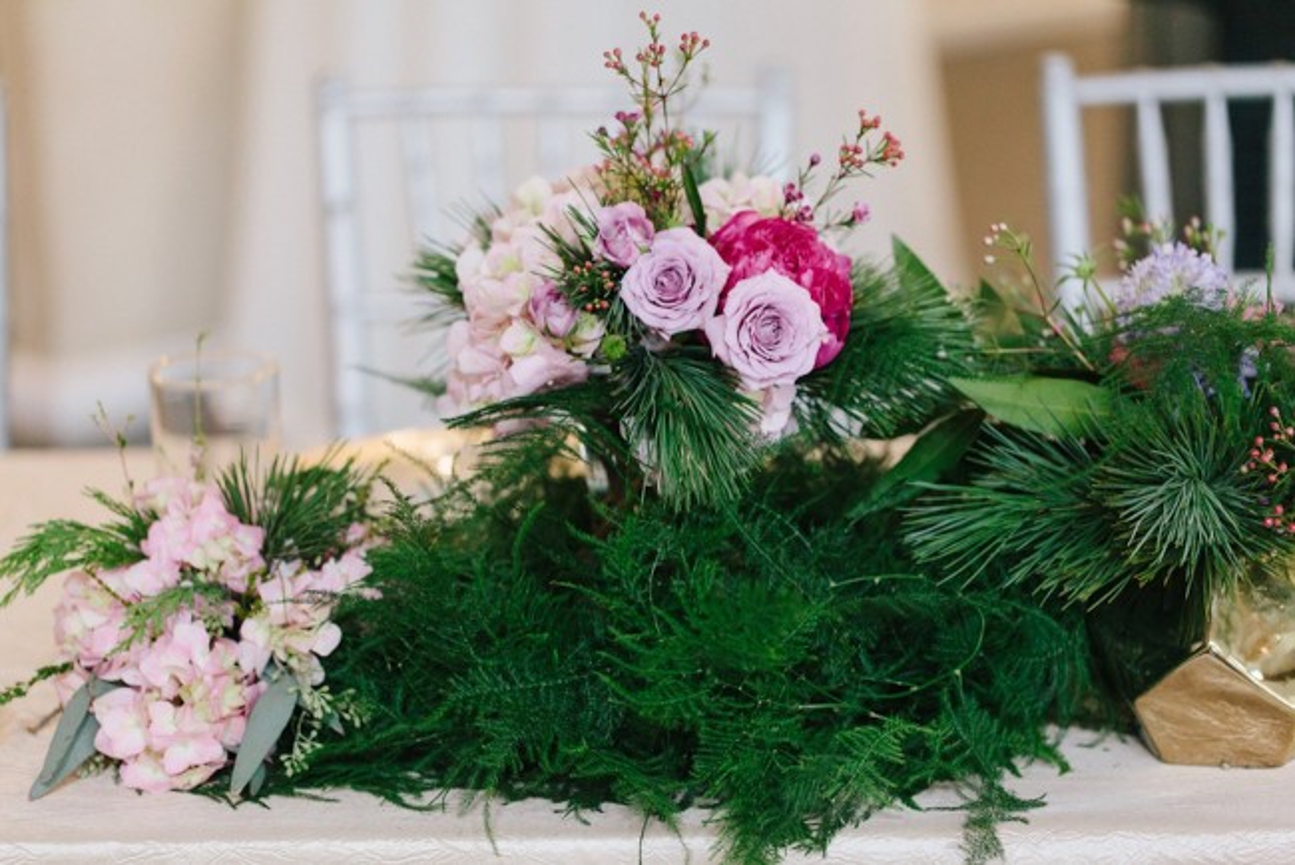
farther target (the glass votive holder near (214, 409), the berry sprig near (650, 124)): the glass votive holder
the glass votive holder near (214, 409) width, estimated: 0.1 m
true width of the small bouquet of pink flowers near (678, 301): 0.3 m
length of the pink hydrangea cluster near (198, 638): 0.2 m
